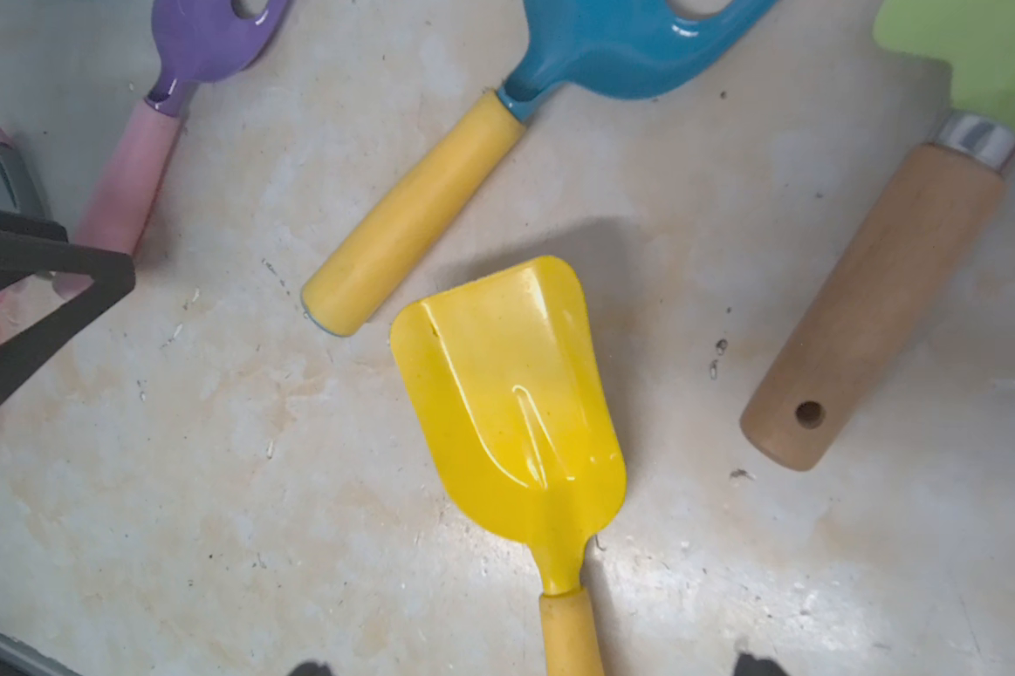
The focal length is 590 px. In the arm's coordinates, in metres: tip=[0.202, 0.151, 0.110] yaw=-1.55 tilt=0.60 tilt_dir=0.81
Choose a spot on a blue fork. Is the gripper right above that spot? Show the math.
Blue fork: pixel (614, 44)
Going straight down, the gripper lands at: (677, 489)
Gap right in the picture ≈ -0.018 m
Gap up in the picture ≈ 0.127 m
Picture right, in the arm's axes = (cos(yaw), sin(yaw)) = (cos(-1.55), sin(-1.55)) = (0.021, -1.000)
Picture up, in the arm's axes = (-sin(yaw), cos(yaw)) = (1.000, 0.021)
Move = gap right × picture right + gap up × picture up = -0.018 × (0.021, -1.000) + 0.127 × (1.000, 0.021) = (0.127, 0.021) m
Goal = tip + move = (0.202, 0.151) + (0.127, 0.021) = (0.329, 0.172) m
Distance to move = √(0.127² + 0.021²) = 0.129 m
Lined up (within 0.02 m)? 0.129 ≥ 0.02, so no
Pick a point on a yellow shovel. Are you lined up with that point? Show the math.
Yellow shovel: pixel (492, 344)
Going straight down, the gripper lands at: (677, 489)
Gap right in the picture ≈ -0.056 m
Gap up in the picture ≈ 0.041 m
Picture right, in the arm's axes = (cos(yaw), sin(yaw)) = (cos(-1.55), sin(-1.55)) = (0.021, -1.000)
Picture up, in the arm's axes = (-sin(yaw), cos(yaw)) = (1.000, 0.021)
Move = gap right × picture right + gap up × picture up = -0.056 × (0.021, -1.000) + 0.041 × (1.000, 0.021) = (0.040, 0.057) m
Goal = tip + move = (0.202, 0.151) + (0.040, 0.057) = (0.242, 0.208) m
Distance to move = √(0.040² + 0.057²) = 0.070 m
Lined up (within 0.02 m)? 0.070 ≥ 0.02, so no
